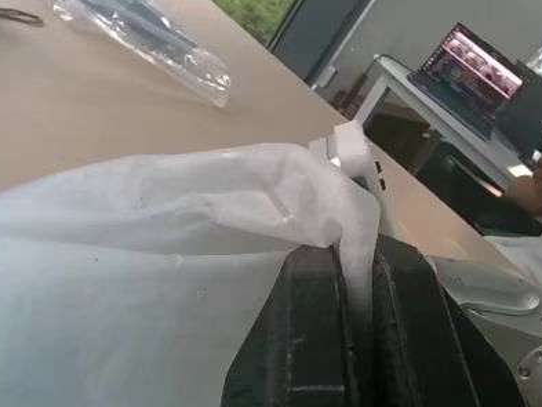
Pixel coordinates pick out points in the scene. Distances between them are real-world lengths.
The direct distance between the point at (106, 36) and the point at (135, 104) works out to 0.097 meters.
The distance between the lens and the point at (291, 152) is 0.106 meters.
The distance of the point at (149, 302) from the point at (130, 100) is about 0.325 meters.
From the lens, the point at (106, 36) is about 0.464 meters away.
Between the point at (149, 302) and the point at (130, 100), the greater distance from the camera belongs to the point at (130, 100).
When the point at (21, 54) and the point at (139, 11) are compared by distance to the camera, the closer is the point at (21, 54).
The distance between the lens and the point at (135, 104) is 0.405 meters.
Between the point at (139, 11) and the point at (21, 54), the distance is 0.146 meters.
